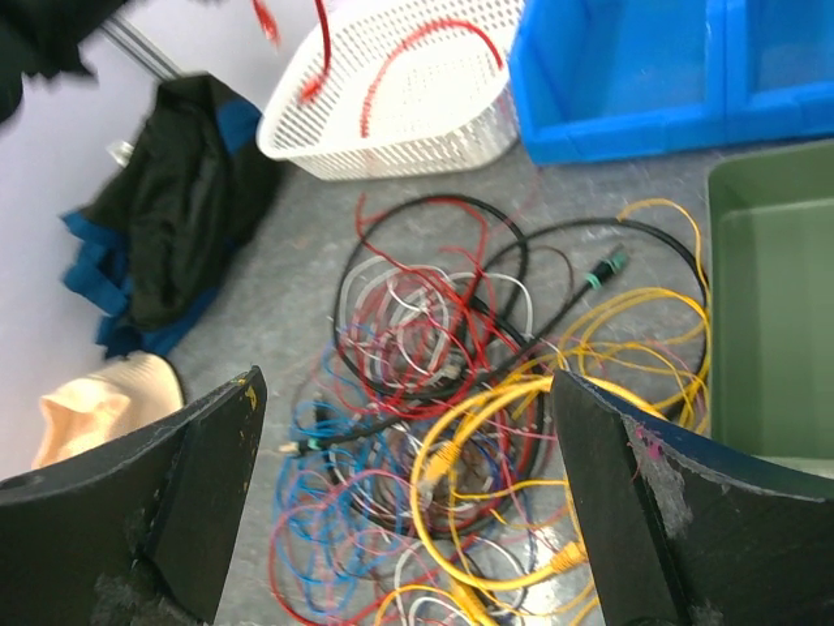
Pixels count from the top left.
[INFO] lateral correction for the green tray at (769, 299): right
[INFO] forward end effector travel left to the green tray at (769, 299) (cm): 14.2
